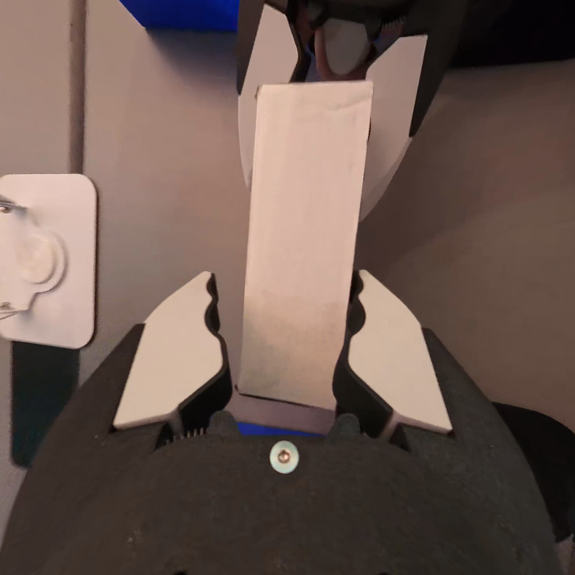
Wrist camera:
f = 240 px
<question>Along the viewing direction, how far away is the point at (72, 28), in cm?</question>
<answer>The camera is 30.5 cm from the point at (72, 28).</answer>
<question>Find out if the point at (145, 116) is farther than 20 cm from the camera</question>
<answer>yes</answer>
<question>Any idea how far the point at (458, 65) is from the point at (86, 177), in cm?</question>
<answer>Estimated: 43.2 cm.</answer>
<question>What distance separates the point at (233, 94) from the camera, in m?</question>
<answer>About 0.273 m from the camera.</answer>
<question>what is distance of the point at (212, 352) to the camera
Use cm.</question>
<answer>I'd estimate 7.7 cm.</answer>
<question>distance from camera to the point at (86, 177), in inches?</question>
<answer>It's roughly 12.1 in from the lens.</answer>
